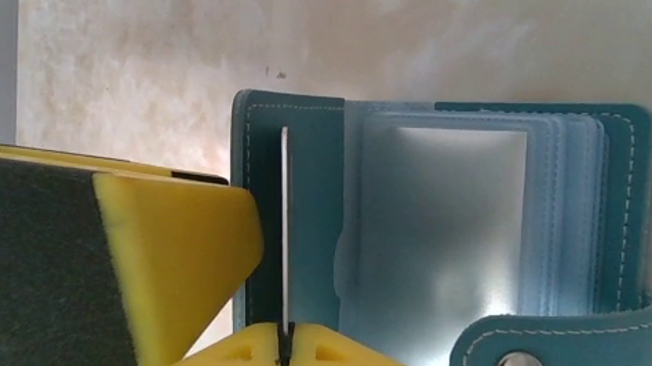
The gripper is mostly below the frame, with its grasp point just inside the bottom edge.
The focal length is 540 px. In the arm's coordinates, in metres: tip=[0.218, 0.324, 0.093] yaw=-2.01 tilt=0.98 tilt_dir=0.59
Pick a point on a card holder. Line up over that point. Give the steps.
Card holder: pixel (582, 350)
Where the gripper would land: (479, 295)
Error right in the picture ≈ 0.028 m
Error up in the picture ≈ -0.002 m
Picture right, in the arm's axes = (cos(yaw), sin(yaw)) = (cos(-2.01), sin(-2.01)) = (-0.425, -0.905)
Picture up, in the arm's axes = (-sin(yaw), cos(yaw)) = (0.905, -0.425)
Move = error right · picture right + error up · picture up = 0.028 · (-0.425, -0.905) + (-0.002) · (0.905, -0.425) = (-0.014, -0.024) m
Goal = tip + move = (0.218, 0.324) + (-0.014, -0.024) = (0.204, 0.300) m
Length of the move = √((-0.014)² + (-0.024)²) = 0.028 m
Lined up before moving (within 0.02 m)? 0.028 ≥ 0.02, so no
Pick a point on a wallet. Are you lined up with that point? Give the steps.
Wallet: pixel (444, 257)
Where the gripper would land: (479, 295)
Error right in the picture ≈ -0.009 m
Error up in the picture ≈ 0.008 m
Picture right, in the arm's axes = (cos(yaw), sin(yaw)) = (cos(-2.01), sin(-2.01)) = (-0.425, -0.905)
Picture up, in the arm's axes = (-sin(yaw), cos(yaw)) = (0.905, -0.425)
Move = error right · picture right + error up · picture up = -0.009 · (-0.425, -0.905) + 0.008 · (0.905, -0.425) = (0.011, 0.005) m
Goal = tip + move = (0.218, 0.324) + (0.011, 0.005) = (0.229, 0.329) m
Length of the move = √(0.011² + 0.005²) = 0.012 m
Lined up (within 0.02 m)? 0.012 < 0.02, so yes
